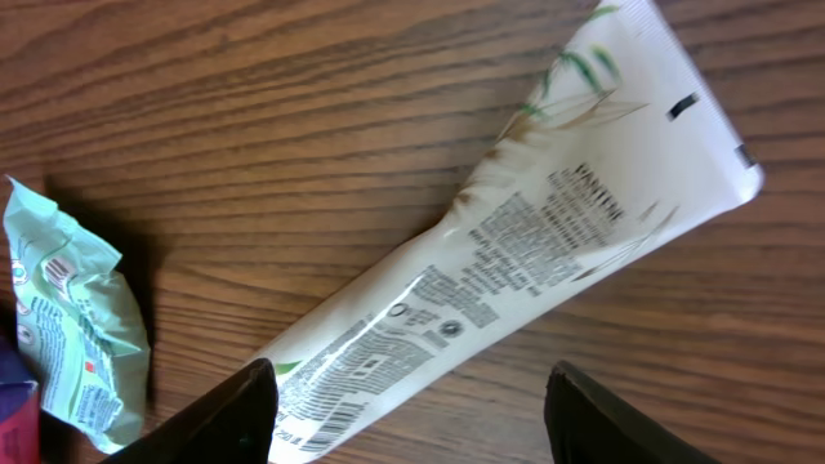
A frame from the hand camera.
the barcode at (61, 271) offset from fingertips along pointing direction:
8.2 centimeters
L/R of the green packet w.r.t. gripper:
left
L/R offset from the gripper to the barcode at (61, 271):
left: 15.0 centimeters
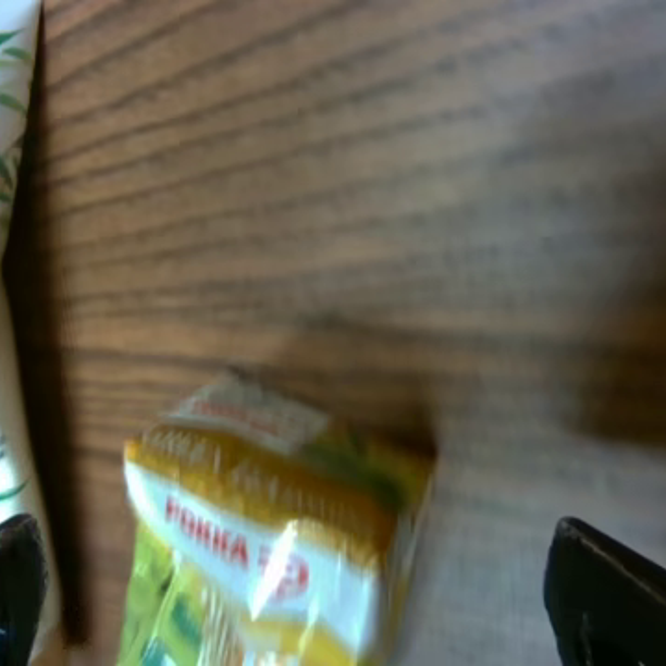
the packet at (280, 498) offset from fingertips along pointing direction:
1.2 centimeters
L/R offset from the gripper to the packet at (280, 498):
left: 0.2 centimeters
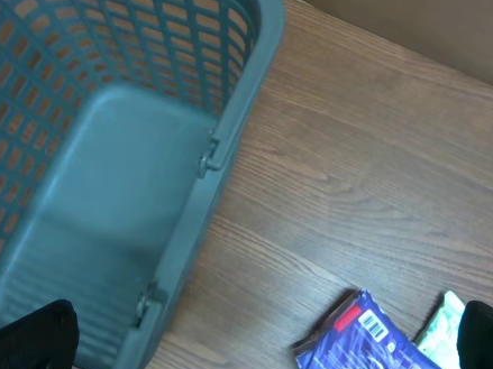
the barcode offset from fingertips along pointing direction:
24.6 centimeters
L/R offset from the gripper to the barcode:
right: 12.5 centimeters
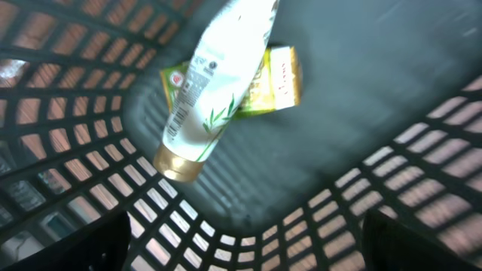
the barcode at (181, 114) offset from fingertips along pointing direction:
13.8 centimeters
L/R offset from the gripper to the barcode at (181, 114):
left: 5.4 centimeters
